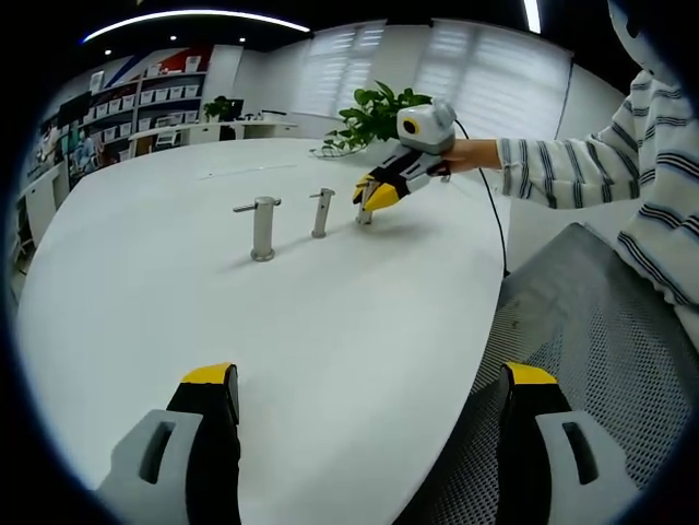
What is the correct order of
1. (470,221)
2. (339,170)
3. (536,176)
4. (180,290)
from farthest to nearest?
(339,170) → (470,221) → (536,176) → (180,290)

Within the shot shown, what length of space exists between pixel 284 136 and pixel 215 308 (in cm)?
330.9

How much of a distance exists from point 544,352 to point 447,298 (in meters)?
0.132

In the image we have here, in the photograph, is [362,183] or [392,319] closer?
[392,319]

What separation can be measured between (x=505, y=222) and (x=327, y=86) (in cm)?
346.0

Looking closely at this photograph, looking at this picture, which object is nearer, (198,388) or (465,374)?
(198,388)

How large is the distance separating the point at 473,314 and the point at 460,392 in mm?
109

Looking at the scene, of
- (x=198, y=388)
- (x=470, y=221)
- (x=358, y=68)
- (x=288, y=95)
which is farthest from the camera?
(x=288, y=95)

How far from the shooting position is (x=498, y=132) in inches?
69.83

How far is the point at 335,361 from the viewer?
15.9 cm

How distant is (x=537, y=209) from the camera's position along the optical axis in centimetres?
178.4

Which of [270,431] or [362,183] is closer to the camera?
[270,431]

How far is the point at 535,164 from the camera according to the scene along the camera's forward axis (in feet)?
0.851

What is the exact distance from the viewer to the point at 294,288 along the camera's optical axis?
21.0 cm

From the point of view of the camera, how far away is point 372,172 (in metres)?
0.320

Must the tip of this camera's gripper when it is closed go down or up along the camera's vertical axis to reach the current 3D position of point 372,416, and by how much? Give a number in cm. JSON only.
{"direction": "down", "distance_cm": 3.9}

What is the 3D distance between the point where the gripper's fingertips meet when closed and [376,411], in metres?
0.041

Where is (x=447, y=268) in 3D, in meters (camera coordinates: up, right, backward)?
(-0.001, 0.116, -0.313)

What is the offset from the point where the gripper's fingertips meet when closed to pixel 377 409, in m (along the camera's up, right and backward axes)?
(-0.036, 0.004, -0.019)

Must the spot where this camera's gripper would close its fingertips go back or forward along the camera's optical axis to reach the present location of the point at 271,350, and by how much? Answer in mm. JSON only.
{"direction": "forward", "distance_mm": 35}

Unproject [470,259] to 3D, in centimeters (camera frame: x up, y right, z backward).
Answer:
(1.3, 17.6, -36.2)

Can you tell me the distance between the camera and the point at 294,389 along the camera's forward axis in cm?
13.1

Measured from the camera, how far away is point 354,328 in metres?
0.189

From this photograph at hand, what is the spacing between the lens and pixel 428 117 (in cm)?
25.1

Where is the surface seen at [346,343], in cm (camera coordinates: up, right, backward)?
(-6.0, -1.5, -17.5)

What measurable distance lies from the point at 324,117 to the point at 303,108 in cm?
60.4

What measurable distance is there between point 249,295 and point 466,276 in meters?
0.279
